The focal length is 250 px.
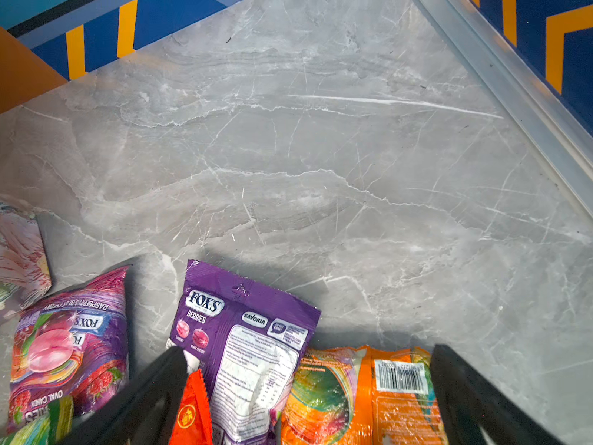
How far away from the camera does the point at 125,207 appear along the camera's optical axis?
307 mm

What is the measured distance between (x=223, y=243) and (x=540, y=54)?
0.42 meters

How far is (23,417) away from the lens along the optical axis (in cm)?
22.9

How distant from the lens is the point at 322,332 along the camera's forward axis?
22.1 cm

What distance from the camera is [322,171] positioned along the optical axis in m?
0.27

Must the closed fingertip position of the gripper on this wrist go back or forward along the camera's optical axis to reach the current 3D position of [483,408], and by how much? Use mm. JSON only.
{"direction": "back", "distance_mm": 30}

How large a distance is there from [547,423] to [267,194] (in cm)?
28.2

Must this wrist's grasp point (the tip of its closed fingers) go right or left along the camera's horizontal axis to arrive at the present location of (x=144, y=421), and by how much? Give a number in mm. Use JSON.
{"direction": "left", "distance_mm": 47}

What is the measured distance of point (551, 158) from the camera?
0.741 feet

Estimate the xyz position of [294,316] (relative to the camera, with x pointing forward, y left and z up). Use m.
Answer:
(0.202, 0.001, -0.070)

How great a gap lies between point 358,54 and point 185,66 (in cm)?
24.2

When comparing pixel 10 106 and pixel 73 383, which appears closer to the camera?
pixel 73 383

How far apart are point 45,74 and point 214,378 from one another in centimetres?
48.8

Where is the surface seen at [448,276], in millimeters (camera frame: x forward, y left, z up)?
(212, -132, -44)

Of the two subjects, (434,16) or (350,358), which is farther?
(434,16)

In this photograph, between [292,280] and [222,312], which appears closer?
[222,312]

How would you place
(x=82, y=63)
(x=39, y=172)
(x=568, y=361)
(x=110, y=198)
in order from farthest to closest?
(x=82, y=63)
(x=39, y=172)
(x=110, y=198)
(x=568, y=361)

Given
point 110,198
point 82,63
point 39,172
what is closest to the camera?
point 110,198

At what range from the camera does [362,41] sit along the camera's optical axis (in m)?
0.30

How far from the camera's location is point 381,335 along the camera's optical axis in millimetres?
210

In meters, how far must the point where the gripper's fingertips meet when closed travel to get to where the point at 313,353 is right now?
0.11

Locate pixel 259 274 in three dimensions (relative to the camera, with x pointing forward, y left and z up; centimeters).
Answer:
(24.9, 3.5, -4.7)

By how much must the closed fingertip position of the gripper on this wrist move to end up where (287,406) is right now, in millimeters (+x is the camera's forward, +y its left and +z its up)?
(95, 10, -81)

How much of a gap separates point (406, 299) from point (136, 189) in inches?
12.65

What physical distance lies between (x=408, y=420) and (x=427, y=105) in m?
0.27

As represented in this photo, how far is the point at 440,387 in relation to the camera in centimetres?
8.8

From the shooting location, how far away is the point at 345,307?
223mm
